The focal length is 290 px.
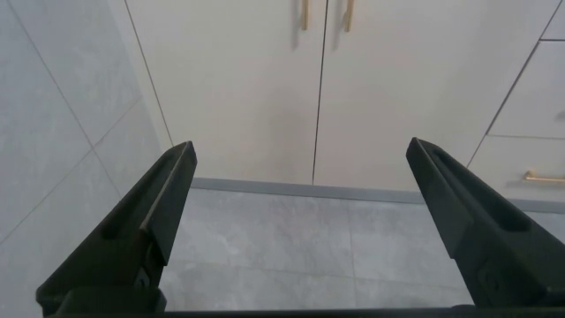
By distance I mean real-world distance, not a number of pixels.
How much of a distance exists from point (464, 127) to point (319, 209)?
47.4cm

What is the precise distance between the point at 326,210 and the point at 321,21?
58.4cm

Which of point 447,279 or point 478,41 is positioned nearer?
point 478,41

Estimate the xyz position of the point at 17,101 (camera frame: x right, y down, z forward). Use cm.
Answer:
(-36.8, -8.8, 40.6)

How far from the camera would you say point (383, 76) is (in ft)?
2.07

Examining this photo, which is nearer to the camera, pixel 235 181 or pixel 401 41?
pixel 401 41

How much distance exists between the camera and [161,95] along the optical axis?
0.71m

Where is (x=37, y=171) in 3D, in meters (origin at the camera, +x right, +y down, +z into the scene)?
(-0.372, 0.012, 0.445)

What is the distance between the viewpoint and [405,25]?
21.85 inches

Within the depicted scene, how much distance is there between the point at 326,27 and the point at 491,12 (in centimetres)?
29.9

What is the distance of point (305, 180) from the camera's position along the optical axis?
87.8 centimetres

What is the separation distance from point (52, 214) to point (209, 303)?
44.0 centimetres

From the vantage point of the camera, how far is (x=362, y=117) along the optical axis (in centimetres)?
70.7

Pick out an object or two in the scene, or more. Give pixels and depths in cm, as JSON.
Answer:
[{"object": "double cupboard doors", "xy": [256, 97], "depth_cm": 69.5}, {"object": "grey floor", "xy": [282, 247], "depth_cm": 86.7}]

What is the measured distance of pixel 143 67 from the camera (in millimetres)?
663

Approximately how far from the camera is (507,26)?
539 millimetres

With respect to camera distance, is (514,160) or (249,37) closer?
(249,37)

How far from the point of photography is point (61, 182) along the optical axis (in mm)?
490
